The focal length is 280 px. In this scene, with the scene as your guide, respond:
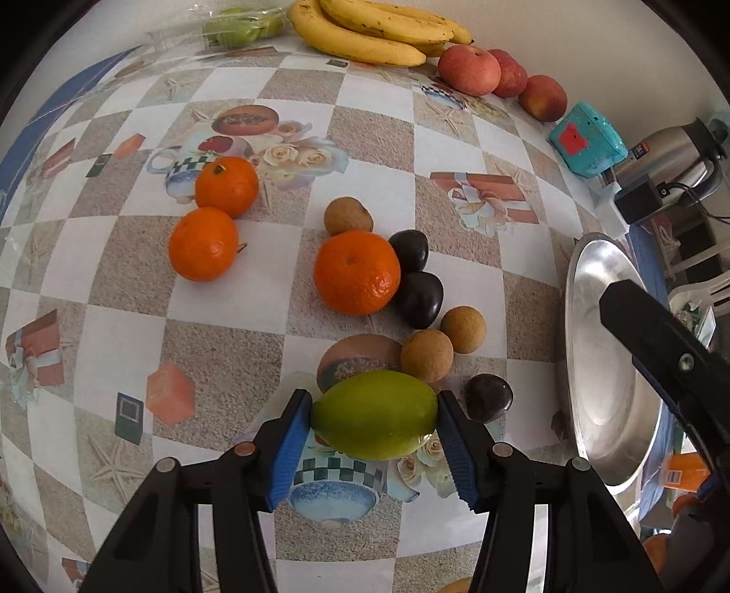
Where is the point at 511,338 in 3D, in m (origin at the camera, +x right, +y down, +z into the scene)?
(0.095, 0.011, 0.170)

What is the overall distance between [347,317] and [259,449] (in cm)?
8.4

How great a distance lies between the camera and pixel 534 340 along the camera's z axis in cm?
17.6

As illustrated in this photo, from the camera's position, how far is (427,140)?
19.2cm

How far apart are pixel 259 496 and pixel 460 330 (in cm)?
11.7

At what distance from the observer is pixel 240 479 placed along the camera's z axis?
6.2cm

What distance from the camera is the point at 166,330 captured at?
119 mm

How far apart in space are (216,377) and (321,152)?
157 millimetres

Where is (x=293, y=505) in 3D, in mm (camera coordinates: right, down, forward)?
(-39, 92, 115)

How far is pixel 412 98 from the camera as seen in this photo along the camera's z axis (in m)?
0.203

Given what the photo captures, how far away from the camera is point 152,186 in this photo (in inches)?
5.16

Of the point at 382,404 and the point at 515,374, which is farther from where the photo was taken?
the point at 515,374

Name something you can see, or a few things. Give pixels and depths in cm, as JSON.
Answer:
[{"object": "checkered tablecloth", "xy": [383, 183], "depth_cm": 17.1}, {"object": "green lemon", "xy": [374, 413], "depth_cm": 10.3}, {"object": "mandarin", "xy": [357, 273], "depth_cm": 11.8}]

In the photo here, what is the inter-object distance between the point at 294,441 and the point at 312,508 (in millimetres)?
58

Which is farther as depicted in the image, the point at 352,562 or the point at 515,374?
the point at 515,374

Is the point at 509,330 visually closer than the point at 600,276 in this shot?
Yes

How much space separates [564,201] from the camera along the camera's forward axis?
23.0 cm

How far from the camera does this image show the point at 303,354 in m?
0.136
